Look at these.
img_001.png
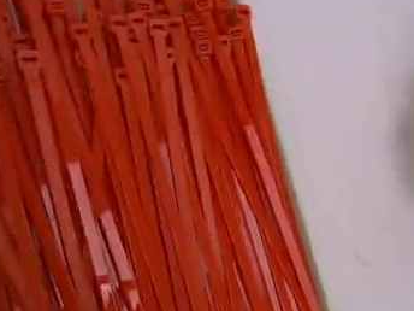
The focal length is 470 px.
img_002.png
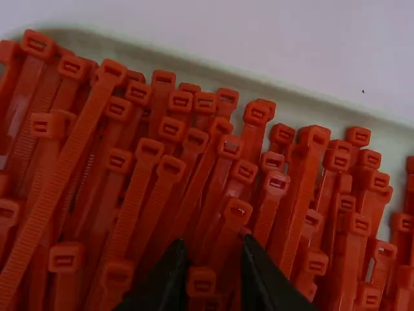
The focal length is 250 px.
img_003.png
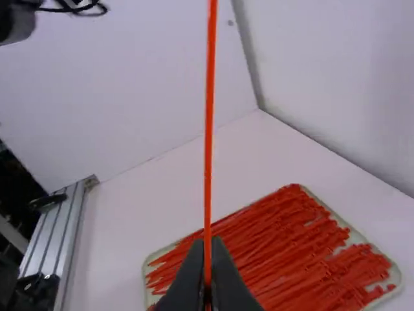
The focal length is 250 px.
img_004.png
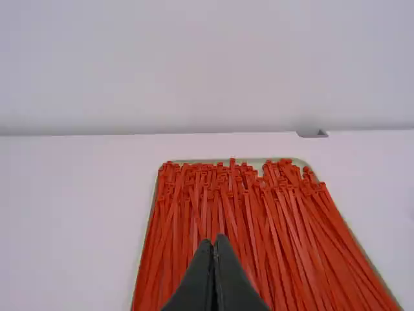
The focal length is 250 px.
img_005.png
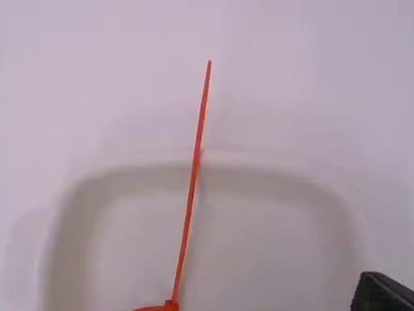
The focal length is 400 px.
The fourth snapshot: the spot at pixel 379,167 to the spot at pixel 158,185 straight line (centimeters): 39.2
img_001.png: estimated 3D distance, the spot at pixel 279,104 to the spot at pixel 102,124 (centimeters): 11.0
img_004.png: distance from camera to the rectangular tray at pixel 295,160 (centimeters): 45.9
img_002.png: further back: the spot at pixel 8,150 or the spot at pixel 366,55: spot at pixel 366,55
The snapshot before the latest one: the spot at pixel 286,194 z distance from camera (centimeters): 37.2
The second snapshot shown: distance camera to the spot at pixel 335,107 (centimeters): 11.0
